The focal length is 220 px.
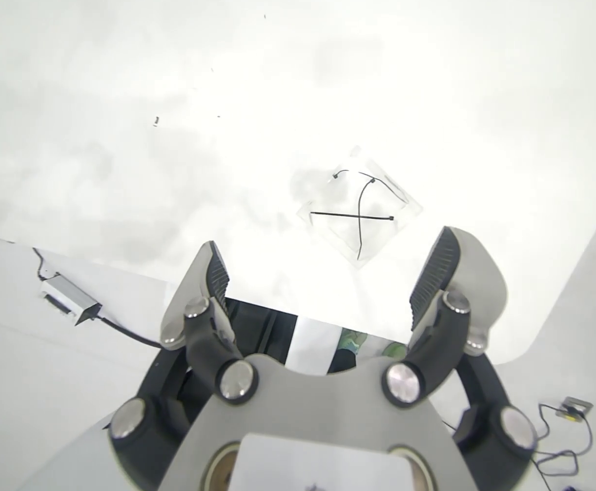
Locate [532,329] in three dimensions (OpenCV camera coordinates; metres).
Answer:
(0.306, 0.109, 0.261)

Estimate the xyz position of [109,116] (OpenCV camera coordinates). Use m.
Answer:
(-0.228, -0.160, 0.281)

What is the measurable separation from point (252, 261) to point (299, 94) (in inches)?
8.44

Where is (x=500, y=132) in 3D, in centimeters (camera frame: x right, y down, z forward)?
(21.5, -12.0, 19.8)

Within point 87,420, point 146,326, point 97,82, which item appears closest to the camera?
point 97,82

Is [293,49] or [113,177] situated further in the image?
[113,177]

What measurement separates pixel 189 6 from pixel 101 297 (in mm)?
1542

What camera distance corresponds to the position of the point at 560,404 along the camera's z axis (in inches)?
38.72

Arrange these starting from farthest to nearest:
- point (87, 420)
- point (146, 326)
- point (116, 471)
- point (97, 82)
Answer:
point (87, 420)
point (146, 326)
point (116, 471)
point (97, 82)

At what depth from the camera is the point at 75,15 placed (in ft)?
0.821

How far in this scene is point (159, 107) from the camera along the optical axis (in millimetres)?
265

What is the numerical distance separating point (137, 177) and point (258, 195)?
16.2 centimetres

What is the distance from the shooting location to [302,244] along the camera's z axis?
0.936ft

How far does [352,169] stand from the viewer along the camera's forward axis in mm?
243

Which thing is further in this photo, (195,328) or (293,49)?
(293,49)

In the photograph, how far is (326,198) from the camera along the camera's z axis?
26.0 cm

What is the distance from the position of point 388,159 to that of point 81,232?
42.7cm

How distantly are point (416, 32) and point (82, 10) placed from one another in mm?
367

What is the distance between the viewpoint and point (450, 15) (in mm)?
176

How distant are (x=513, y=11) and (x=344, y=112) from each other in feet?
0.584

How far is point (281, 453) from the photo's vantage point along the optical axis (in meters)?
0.052

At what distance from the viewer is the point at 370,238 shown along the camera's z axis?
0.265m

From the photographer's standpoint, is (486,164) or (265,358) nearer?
(265,358)
